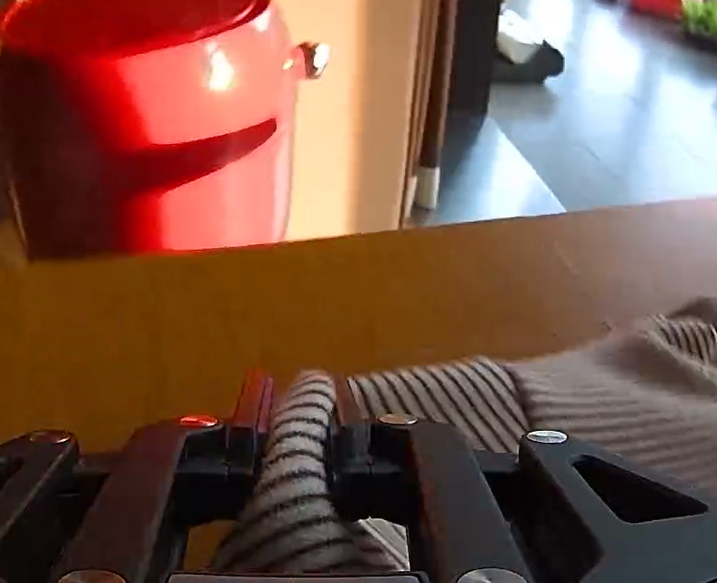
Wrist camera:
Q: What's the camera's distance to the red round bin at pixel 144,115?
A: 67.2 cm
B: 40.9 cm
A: B
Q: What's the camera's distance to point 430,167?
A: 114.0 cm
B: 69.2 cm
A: A
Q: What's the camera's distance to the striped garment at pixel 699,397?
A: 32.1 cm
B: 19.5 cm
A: B
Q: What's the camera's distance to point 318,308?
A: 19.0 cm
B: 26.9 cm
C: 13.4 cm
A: B
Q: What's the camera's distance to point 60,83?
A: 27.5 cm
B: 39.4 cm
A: B
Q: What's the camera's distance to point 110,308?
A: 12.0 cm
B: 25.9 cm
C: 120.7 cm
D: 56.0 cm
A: B
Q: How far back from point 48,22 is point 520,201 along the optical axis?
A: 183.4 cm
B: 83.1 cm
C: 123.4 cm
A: B
